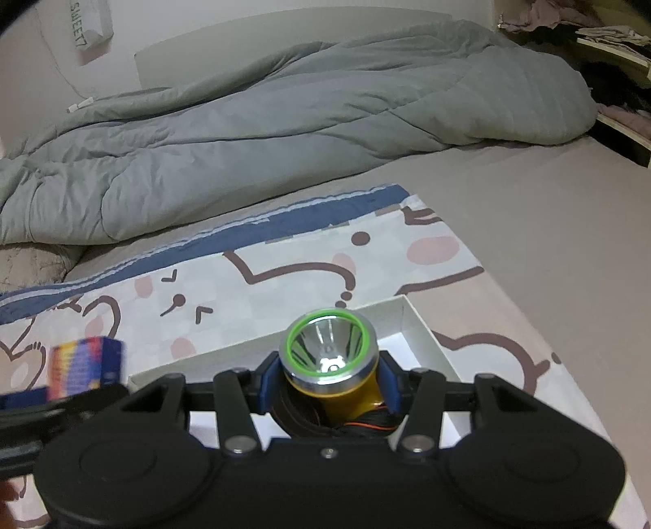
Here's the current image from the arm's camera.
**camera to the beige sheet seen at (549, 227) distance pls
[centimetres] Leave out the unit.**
38.9

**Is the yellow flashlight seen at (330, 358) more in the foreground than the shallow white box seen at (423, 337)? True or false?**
True.

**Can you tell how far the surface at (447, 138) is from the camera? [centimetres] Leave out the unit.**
58.5

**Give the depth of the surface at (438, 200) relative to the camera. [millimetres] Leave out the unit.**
465

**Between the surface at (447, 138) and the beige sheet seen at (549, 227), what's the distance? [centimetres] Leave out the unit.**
31.7

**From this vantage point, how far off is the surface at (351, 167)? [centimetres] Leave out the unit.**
55.3

